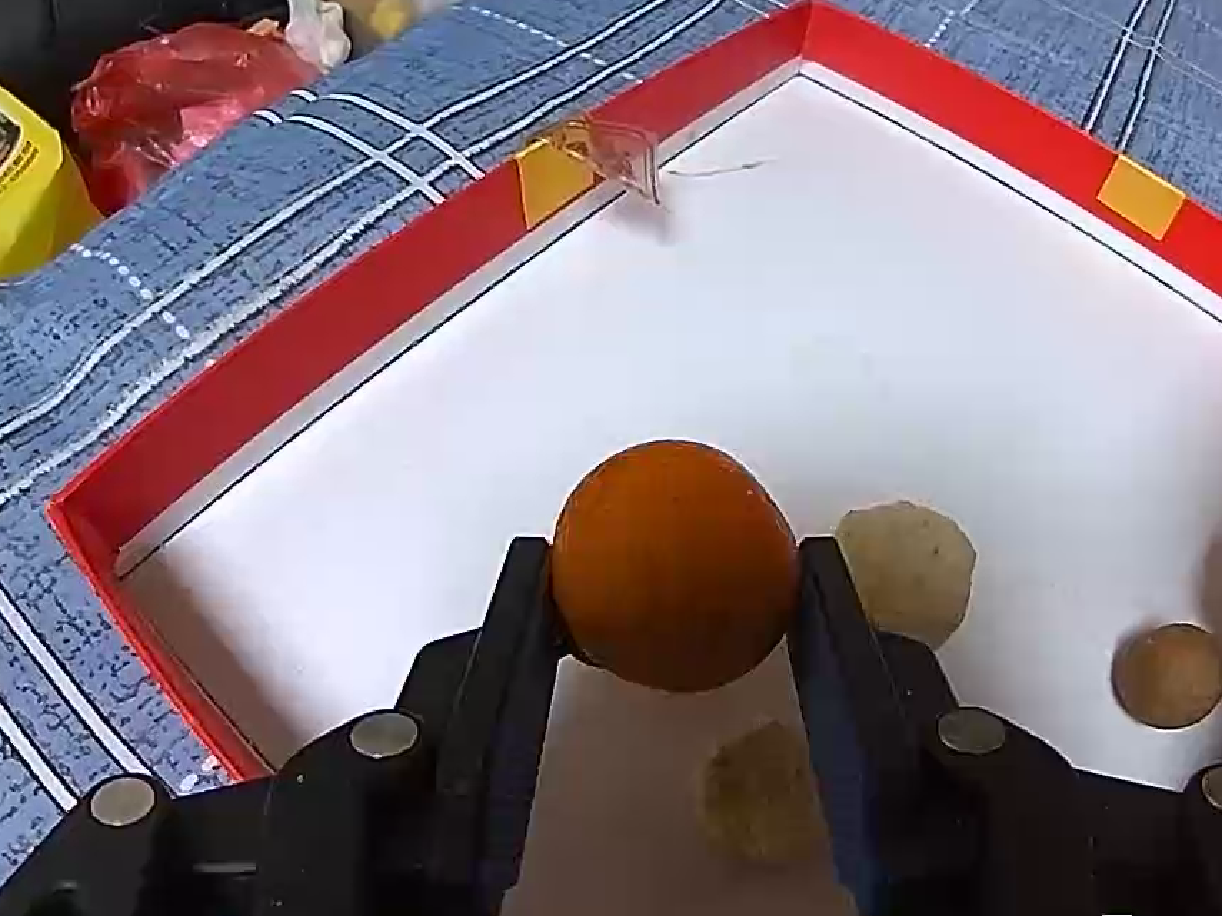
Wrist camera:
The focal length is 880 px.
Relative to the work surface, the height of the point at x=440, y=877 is 6.9cm.
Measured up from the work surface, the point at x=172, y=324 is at 0.0cm.
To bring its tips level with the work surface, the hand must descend 2.5cm.
